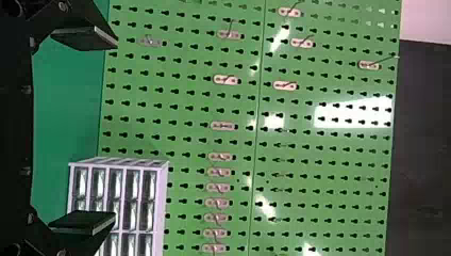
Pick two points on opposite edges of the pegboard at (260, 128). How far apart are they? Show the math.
Actual span: about 98.2 cm
Edges: (101, 128), (391, 128)
Span in the image = 391 - 101 = 290 px
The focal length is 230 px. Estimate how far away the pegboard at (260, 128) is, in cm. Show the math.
Distance from the camera = focal length * actual span / span in the image = 230 * 98.2 / 290 = 77.9 cm
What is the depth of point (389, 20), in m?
0.81
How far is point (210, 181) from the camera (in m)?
0.74
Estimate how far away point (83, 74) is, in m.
0.59
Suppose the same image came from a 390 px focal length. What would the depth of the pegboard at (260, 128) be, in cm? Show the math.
Distance from the camera = focal length * actual span / span in the image = 390 * 98.2 / 290 = 132.1 cm
